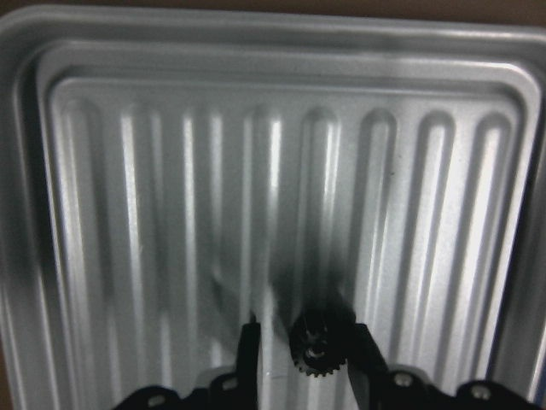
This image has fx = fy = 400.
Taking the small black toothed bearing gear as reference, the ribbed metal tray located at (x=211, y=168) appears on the left side in the photo.
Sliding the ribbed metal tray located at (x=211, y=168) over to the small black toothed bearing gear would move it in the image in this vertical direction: down.
